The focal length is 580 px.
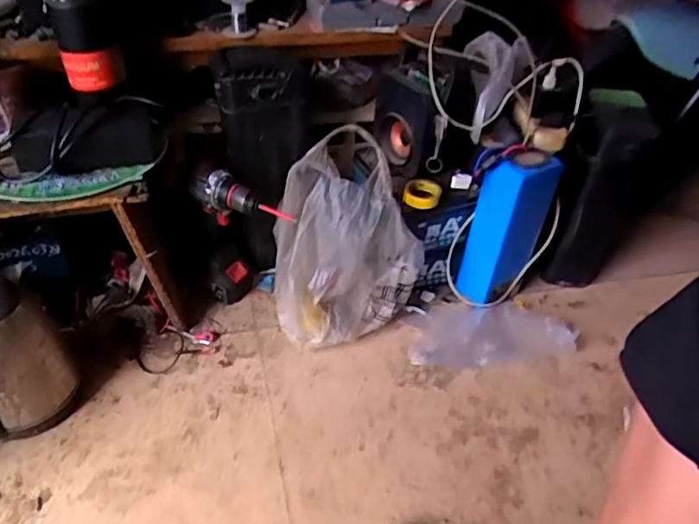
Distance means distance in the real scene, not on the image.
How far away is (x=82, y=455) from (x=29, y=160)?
0.407 meters

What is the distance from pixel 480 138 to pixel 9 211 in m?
0.725

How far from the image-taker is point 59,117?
2.451 ft

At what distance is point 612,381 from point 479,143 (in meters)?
0.442

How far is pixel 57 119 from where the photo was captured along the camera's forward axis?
74.6 cm

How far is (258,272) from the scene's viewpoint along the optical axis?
106.4cm

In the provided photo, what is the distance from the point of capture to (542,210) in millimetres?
990

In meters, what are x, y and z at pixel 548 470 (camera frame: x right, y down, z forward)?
(0.277, 0.291, 0.814)

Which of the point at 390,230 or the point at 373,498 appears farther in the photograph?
the point at 390,230

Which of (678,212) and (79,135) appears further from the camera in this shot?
(678,212)

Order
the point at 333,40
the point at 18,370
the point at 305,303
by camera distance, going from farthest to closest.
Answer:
the point at 333,40 > the point at 305,303 > the point at 18,370

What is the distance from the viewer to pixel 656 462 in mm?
425

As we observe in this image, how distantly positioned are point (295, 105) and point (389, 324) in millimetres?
385

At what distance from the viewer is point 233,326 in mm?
971

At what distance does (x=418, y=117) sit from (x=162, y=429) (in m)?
0.605

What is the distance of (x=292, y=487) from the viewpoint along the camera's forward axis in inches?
30.00

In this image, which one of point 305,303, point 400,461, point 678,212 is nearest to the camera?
point 400,461

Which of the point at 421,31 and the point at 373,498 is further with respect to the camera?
the point at 421,31

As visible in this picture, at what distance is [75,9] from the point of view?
0.753m

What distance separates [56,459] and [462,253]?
725 mm

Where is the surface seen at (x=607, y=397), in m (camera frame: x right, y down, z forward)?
(0.400, 0.212, 0.917)

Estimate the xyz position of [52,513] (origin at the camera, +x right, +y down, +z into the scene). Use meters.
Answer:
(-0.384, 0.325, 0.712)

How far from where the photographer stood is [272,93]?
2.822 feet
